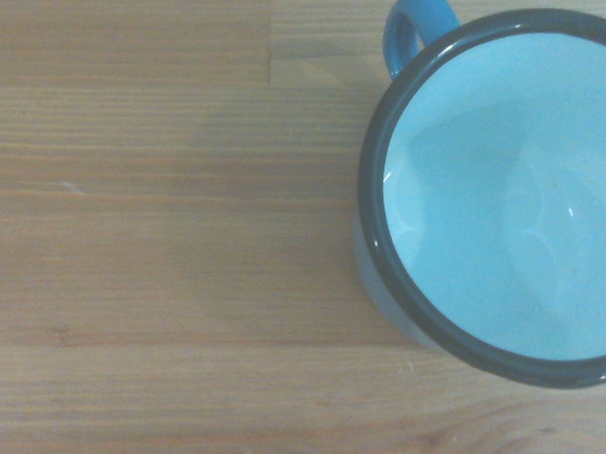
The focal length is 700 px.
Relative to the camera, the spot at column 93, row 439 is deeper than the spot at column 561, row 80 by 3.5 centimeters.
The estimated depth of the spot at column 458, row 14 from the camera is 26.0 centimeters.
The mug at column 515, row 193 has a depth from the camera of 24.1 centimeters.
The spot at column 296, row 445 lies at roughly 23.2 centimeters from the camera.
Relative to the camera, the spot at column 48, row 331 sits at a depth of 23.7 centimeters.
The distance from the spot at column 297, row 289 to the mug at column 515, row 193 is 8.0 centimeters.
